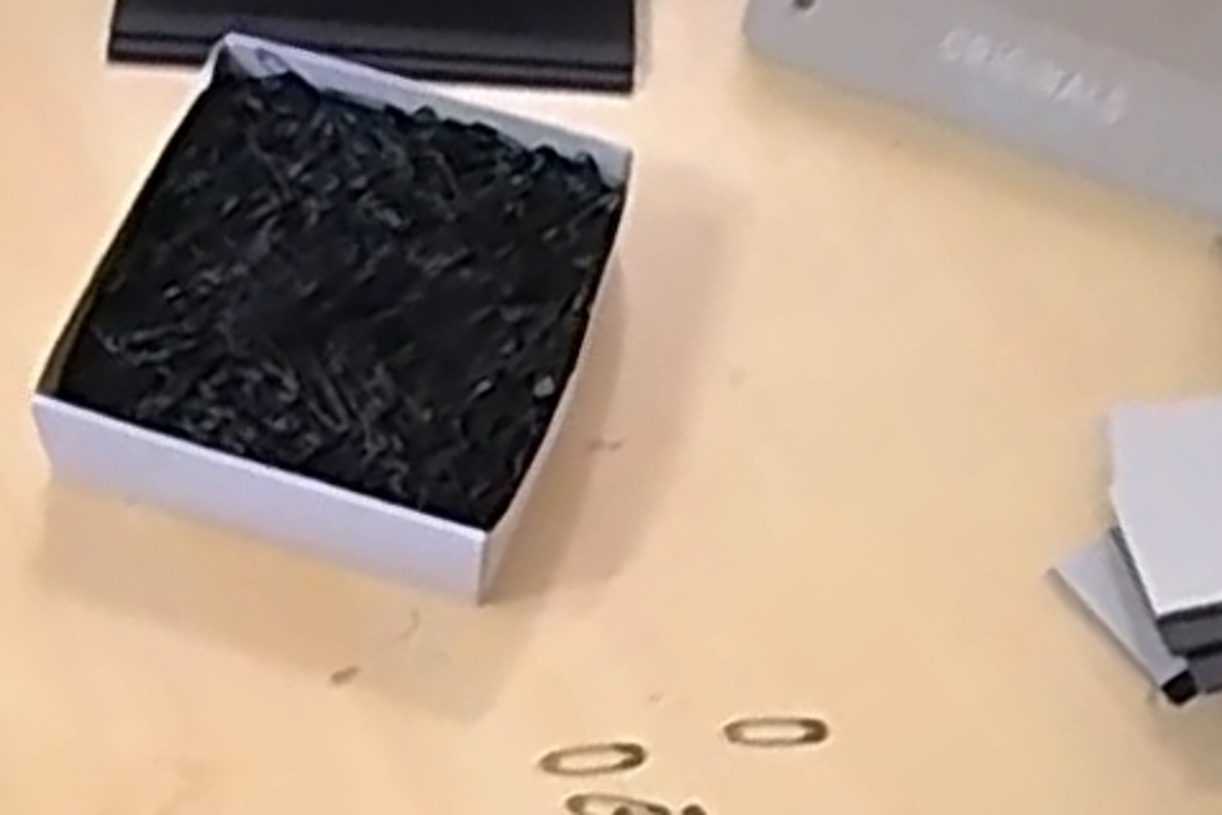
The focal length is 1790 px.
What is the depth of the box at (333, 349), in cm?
37.4
